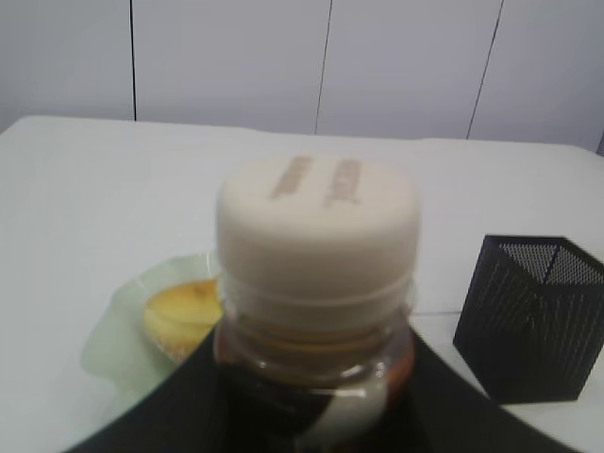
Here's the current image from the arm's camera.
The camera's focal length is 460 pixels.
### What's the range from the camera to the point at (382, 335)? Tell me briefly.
It's roughly 3.3 inches from the lens.

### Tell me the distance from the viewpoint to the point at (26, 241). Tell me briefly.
Roughly 18.8 inches.

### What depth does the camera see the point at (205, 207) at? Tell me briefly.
Approximately 23.4 inches.

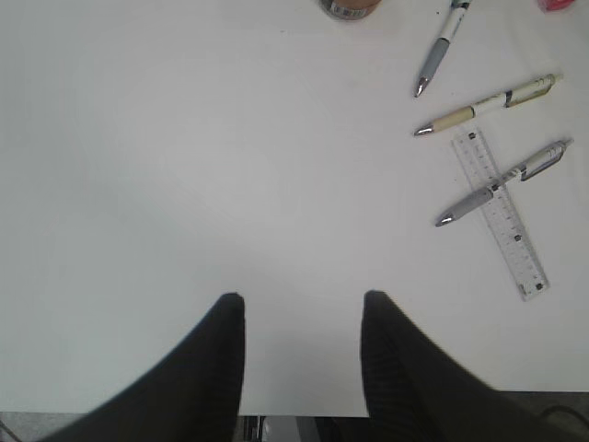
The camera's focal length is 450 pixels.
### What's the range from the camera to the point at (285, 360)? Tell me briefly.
It's roughly 14.9 inches from the lens.

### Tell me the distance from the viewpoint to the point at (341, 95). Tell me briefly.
Roughly 15.5 inches.

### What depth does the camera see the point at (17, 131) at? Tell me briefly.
Approximately 14.3 inches.

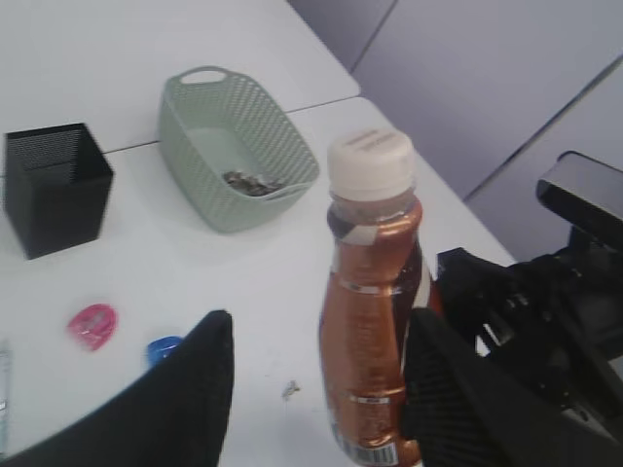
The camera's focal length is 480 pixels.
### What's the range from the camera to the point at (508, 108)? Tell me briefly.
It's roughly 35.9 inches from the lens.

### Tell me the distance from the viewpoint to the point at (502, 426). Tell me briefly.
Roughly 2.8 inches.

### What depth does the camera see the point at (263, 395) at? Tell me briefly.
Approximately 19.8 inches.

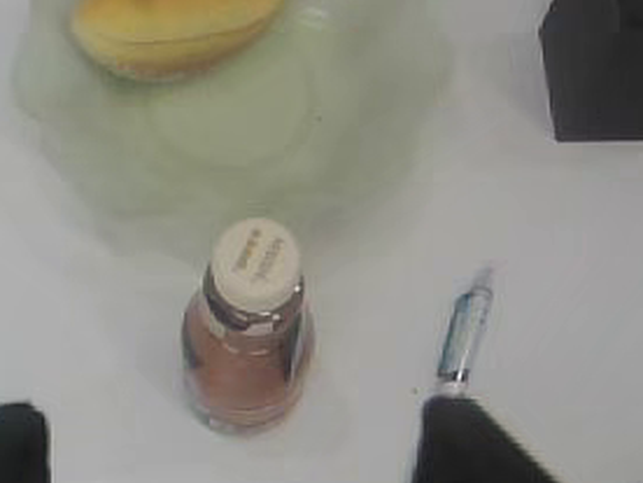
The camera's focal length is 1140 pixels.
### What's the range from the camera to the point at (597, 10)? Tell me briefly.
It's roughly 21.5 inches from the lens.

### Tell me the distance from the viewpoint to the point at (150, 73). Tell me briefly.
Roughly 22.6 inches.

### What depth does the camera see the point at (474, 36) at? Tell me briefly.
Approximately 25.1 inches.

